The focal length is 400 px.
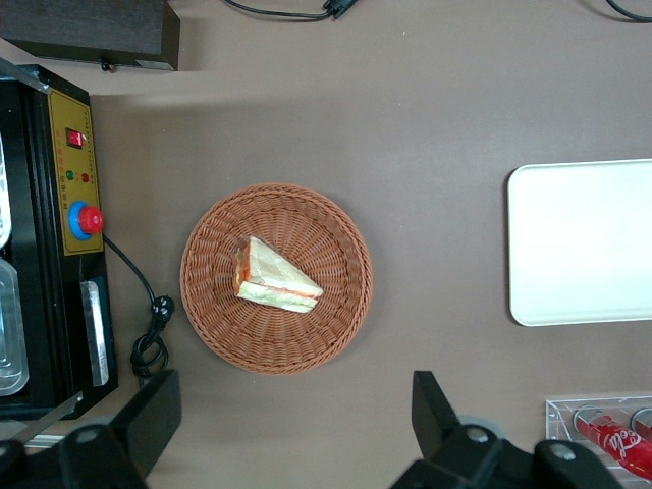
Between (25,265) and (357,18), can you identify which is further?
(357,18)

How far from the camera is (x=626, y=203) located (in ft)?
2.111

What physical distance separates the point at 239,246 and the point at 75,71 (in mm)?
385

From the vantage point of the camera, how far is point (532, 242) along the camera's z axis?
64.6cm

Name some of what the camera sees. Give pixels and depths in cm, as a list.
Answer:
- basket (327, 331): 63.4 cm
- sandwich (273, 277): 54.5 cm

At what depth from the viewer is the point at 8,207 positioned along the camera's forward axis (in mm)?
515

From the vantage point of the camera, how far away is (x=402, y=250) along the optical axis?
25.66 inches

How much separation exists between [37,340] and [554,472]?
62.4cm

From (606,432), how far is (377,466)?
365 millimetres

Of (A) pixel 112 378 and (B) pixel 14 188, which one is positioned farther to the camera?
(A) pixel 112 378

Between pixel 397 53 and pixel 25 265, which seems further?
pixel 397 53

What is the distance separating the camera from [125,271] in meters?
0.653

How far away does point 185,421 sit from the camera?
0.670 m

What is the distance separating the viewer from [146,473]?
11.8 cm

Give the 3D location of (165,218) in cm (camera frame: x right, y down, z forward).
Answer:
(-26.8, -5.1, 64.8)

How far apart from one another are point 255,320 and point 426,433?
0.545m

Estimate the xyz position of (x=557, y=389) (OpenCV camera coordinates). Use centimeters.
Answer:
(38.9, 23.8, 66.7)

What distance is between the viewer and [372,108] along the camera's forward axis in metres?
0.636
